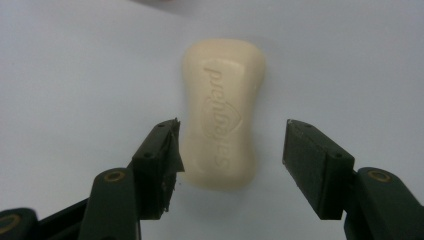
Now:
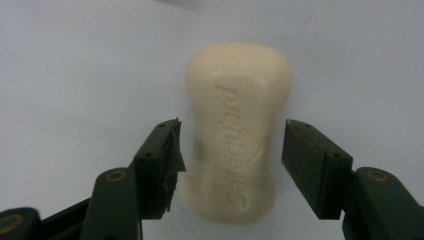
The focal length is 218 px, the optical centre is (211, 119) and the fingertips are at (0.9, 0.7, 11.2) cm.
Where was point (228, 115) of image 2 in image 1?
[214, 91]
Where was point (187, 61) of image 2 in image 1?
[181, 56]
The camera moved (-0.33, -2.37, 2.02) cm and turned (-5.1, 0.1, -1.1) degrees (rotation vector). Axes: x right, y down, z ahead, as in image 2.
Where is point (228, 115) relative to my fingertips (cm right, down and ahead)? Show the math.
Same point in image 1: (214, 91)
Lens distortion: small
Without the rotation = (214, 91) rotated by (5.1, -0.1, 1.1) degrees = (214, 71)
Parallax in y = 71 - 115 = -44 px
Pixels from centre = 71 - 119 = -48 px
Depth = (focal length × move down - pixels from centre × move ahead) / parallax = (218 × (-2.37) - (-48) × 2.02) / (-44) = (-516.66 - (-96.96)) / (-44) = -419.7 / (-44) = 9.5 cm
Right of the camera = (x - centre x) × depth / focal length = (228 - 211) × 9.5 / 218 = 0.7 cm
Down from the camera = (y - centre y) × depth / focal length = (115 - 119) × 9.5 / 218 = -0.2 cm
Offset = (right, down, depth) - fingertips = (0.7, -0.2, 9.5) - (0.9, 0.7, 11.2) = (-0.2, -0.9, -1.7) cm
Between the fingers? maybe
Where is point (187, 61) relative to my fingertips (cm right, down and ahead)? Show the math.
Same point in image 1: (181, 56)
Lens distortion: small
Without the rotation = (181, 56) rotated by (5.1, -0.1, 1.1) degrees = (181, 34)
Parallax in y = 34 - 61 = -27 px
Pixels from centre = 34 - 119 = -85 px
Depth = (focal length × move down - pixels from centre × move ahead) / parallax = (218 × (-2.37) - (-85) × 2.02) / (-27) = (-516.66 - (-171.7)) / (-27) = -344.96 / (-27) = 12.8 cm
Right of the camera = (x - centre x) × depth / focal length = (187 - 211) × 12.8 / 218 = -1.4 cm
Down from the camera = (y - centre y) × depth / focal length = (61 - 119) × 12.8 / 218 = -3.4 cm
Offset = (right, down, depth) - fingertips = (-1.4, -3.4, 12.8) - (0.9, 0.7, 11.2) = (-2.3, -4.1, 1.6) cm
Between the fingers? no
